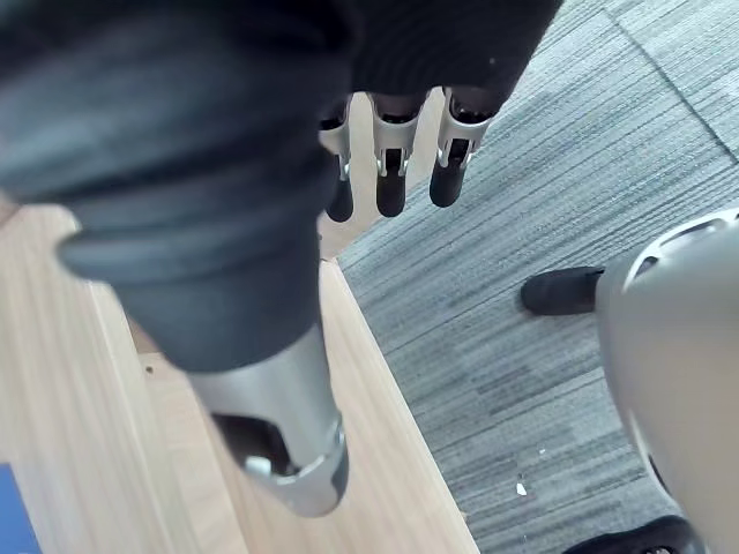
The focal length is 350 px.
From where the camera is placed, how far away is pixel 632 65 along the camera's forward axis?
52.8cm

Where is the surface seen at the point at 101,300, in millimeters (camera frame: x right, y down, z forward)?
(-173, 6, 235)

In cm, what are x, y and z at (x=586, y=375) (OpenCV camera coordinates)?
(33.8, 12.5, 52.1)

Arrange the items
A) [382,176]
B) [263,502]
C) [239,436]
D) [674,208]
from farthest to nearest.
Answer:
1. [263,502]
2. [674,208]
3. [382,176]
4. [239,436]

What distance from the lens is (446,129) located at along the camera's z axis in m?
0.13

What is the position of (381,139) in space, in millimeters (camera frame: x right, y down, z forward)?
(9, -62, 141)

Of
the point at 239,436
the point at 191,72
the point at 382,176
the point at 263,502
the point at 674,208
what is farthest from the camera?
the point at 263,502

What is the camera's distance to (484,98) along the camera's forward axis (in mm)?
108

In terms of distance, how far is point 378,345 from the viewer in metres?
0.65

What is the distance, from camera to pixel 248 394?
6.2 centimetres

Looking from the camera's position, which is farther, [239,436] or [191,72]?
[239,436]

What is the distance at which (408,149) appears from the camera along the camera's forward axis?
14.8 centimetres

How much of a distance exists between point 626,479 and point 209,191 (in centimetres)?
66.1

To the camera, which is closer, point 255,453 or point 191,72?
point 191,72

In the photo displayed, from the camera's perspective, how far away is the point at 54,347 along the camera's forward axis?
0.23 metres

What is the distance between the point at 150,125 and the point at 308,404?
53mm

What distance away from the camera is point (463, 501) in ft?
1.88

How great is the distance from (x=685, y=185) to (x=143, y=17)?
0.68 meters

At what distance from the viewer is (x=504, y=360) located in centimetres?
56.7

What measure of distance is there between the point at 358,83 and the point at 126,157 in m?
0.04

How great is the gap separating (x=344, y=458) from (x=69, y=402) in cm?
22.1

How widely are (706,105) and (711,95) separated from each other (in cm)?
1.7
